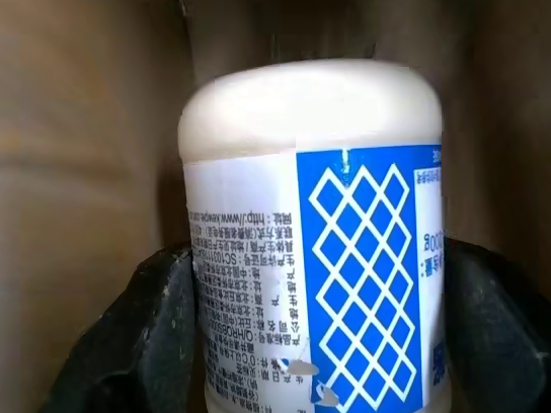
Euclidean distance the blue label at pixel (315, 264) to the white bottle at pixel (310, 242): 0.004 meters.
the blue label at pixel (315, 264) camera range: 0.072 meters.
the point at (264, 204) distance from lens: 0.073 meters.
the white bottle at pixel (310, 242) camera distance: 0.072 meters.
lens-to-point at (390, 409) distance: 0.075 meters.
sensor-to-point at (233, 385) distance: 0.080 meters.
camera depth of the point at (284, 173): 0.072 meters.
